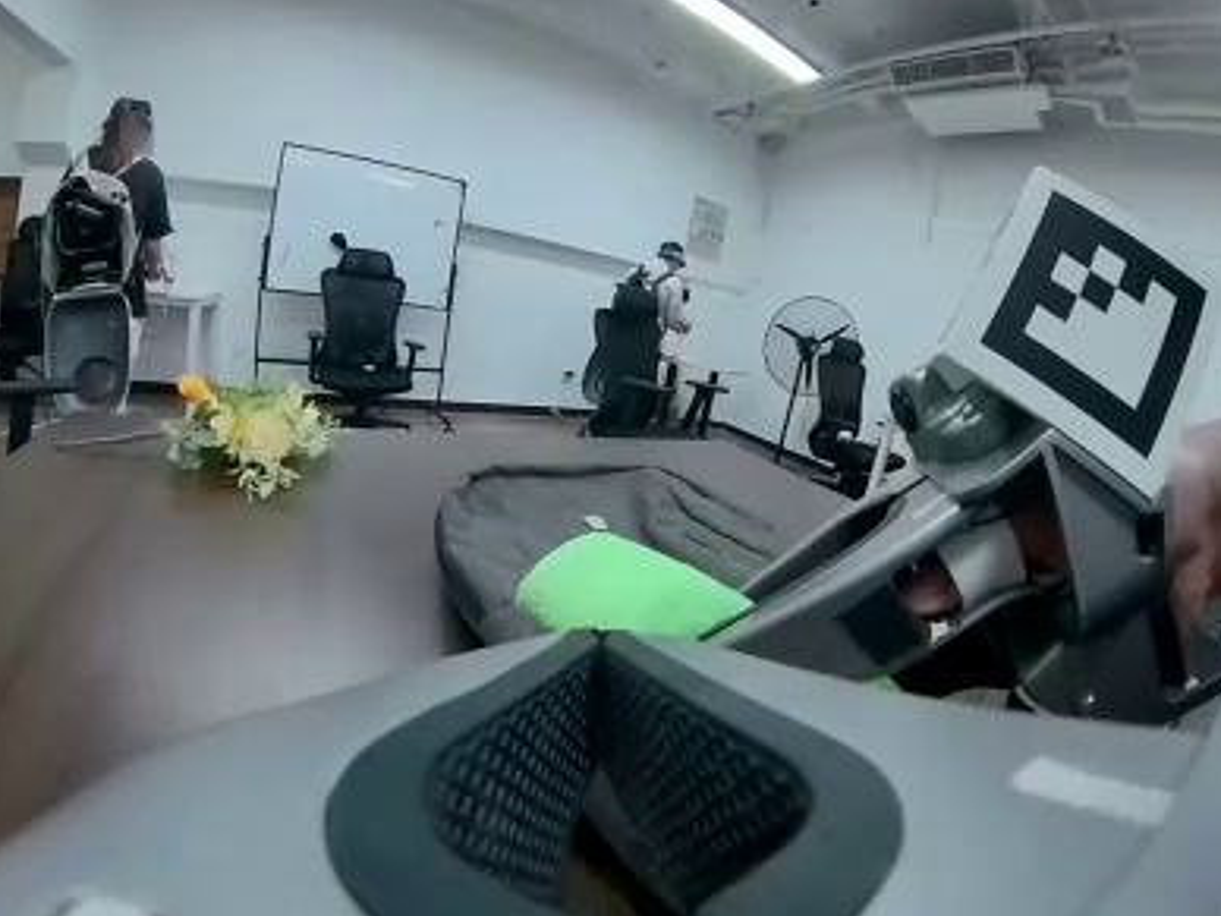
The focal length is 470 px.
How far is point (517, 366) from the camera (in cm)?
375.7
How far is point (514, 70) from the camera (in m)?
3.06
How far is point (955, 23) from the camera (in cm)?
214.7
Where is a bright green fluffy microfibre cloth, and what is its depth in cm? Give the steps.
Pixel: (596, 583)
Endpoints: (524, 579), (735, 590)
Apparent size = √((735 - 524)² + (590 - 579)²) = 211 px
Real size ≈ 7.8 cm
Depth = focal length × real size / apparent size = 470 × 7.8 / 211 = 17.4 cm
